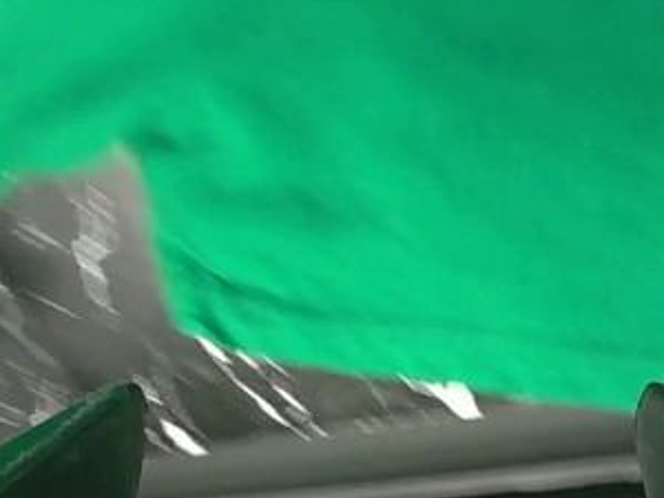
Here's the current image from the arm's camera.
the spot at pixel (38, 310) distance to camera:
29.5 centimeters
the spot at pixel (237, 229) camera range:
24.6 centimeters
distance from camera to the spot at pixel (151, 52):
22.7 centimeters
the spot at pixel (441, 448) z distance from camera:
26.8 centimeters
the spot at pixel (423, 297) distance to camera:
23.8 centimeters
